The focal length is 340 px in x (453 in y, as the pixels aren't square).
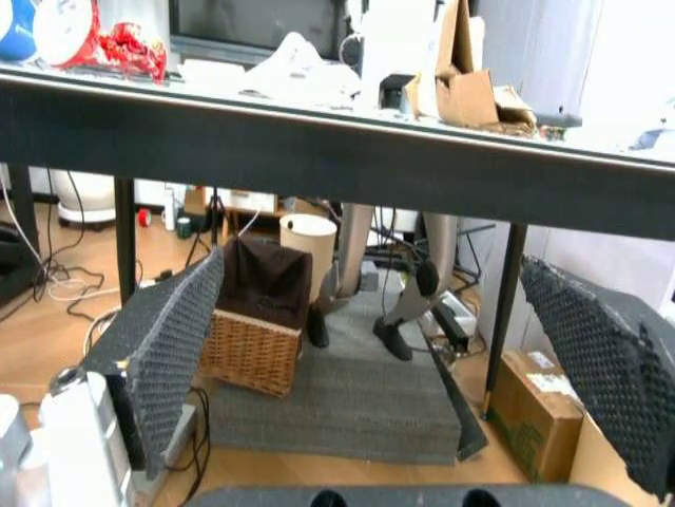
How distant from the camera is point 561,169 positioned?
0.246 meters

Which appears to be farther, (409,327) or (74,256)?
(74,256)

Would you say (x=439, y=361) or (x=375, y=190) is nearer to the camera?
(x=375, y=190)

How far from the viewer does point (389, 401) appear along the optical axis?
107.6 cm

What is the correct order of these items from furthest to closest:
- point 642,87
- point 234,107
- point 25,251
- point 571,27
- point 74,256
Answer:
1. point 74,256
2. point 25,251
3. point 571,27
4. point 642,87
5. point 234,107

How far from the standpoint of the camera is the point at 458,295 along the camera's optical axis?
2030 mm

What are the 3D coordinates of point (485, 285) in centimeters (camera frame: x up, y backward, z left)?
(-12.0, -168.5, -74.4)

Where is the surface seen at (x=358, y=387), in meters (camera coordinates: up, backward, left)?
(-0.326, -1.114, -0.076)

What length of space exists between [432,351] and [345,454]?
0.516 meters

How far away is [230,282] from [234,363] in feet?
0.946

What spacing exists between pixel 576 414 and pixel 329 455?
28.25 inches

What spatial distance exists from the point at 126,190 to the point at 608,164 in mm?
1012

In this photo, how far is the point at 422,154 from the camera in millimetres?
240

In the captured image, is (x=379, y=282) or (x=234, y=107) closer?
(x=234, y=107)

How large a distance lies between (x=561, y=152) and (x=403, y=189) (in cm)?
11.2

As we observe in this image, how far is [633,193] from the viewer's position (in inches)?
10.14

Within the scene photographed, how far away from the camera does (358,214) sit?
3.295ft

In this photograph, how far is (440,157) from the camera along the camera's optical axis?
0.789 feet

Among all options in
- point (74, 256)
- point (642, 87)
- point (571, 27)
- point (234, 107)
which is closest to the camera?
point (234, 107)

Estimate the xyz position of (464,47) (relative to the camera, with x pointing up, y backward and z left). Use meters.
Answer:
(0.134, -0.296, -0.112)

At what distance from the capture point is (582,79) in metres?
1.136

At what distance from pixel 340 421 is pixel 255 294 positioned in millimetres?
552

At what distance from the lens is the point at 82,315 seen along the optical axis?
145.4 cm
